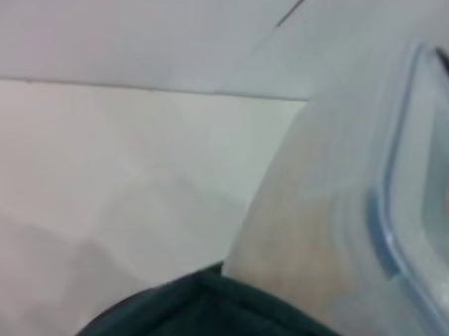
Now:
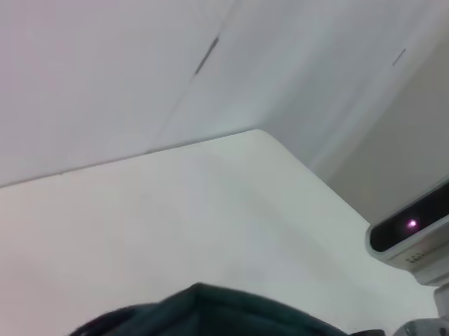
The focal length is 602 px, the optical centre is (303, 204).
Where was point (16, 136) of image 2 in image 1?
[113, 37]
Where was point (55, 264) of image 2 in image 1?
[121, 163]
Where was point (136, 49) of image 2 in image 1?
out of view
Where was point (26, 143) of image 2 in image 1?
[119, 47]
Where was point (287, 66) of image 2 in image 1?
[358, 45]
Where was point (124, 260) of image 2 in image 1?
[180, 179]
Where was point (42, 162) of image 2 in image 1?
[126, 71]
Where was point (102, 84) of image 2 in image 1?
[198, 9]
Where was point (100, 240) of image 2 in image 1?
[162, 156]
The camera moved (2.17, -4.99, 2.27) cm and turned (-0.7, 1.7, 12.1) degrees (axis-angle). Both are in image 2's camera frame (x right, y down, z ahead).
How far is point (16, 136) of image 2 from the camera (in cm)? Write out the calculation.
Match in image 1: (113, 37)
Lens distortion: small
With the camera's turn undone = (113, 37) rotated by (0.7, -1.7, -12.1) degrees = (61, 73)
Shift in y = 73 − 136 = -63 px
Pixels from centre = 73 − 204 = -131 px
Depth = (focal length × move down − pixels from centre × move ahead) / shift = (602 × (-4.99) − (-131) × 2.27) / (-63) = (-3003.98 − (-297.37)) / (-63) = -2706.61 / (-63) = 43.0 cm
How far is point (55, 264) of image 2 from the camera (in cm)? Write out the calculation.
Match in image 1: (121, 163)
Lens distortion: small
With the camera's turn undone = (121, 163) rotated by (0.7, -1.7, -12.1) degrees = (96, 197)
Shift in y = 197 − 264 = -67 px
Pixels from centre = 197 − 204 = -7 px
Depth = (focal length × move down − pixels from centre × move ahead) / shift = (602 × (-4.99) − (-7) × 2.27) / (-67) = (-3003.98 − (-15.89)) / (-67) = -2988.09 / (-67) = 44.6 cm
